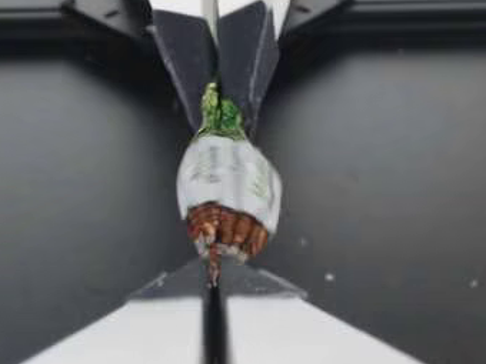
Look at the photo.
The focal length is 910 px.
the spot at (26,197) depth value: 48.7 centimeters
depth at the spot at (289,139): 52.6 centimeters
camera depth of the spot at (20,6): 61.4 centimeters
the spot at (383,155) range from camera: 51.3 centimeters
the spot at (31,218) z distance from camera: 47.3 centimeters
